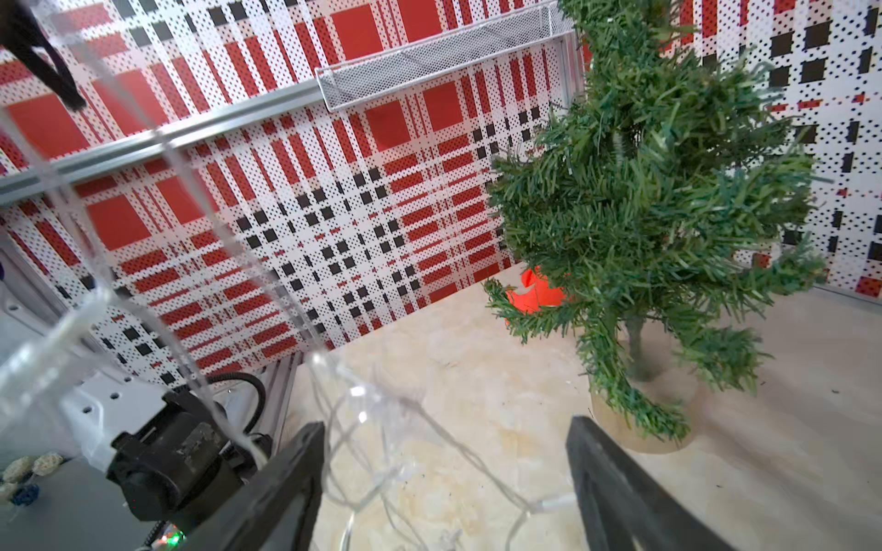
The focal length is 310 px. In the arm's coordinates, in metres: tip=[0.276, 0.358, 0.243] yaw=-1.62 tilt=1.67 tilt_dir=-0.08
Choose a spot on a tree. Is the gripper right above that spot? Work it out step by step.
Tree: at (666, 178)
Where the gripper would land: below the picture
Offset right in the picture ≈ 0.138 m
Offset up in the picture ≈ 0.110 m
Picture right, in the arm's axes = (cos(yaw), sin(yaw)) = (cos(-1.62), sin(-1.62)) = (-0.049, -0.999)
Picture up, in the arm's axes = (-sin(yaw), cos(yaw)) = (0.999, -0.049)
Move = offset right · picture right + offset up · picture up = 0.138 · (-0.049, -0.999) + 0.110 · (0.999, -0.049) = (0.103, -0.143) m
Goal = tip + move = (0.276, 0.358) + (0.103, -0.143) = (0.379, 0.215) m
Length of the move = √(0.103² + (-0.143)²) = 0.176 m
Lined up (within 0.02 m)? 0.176 ≥ 0.02, so no
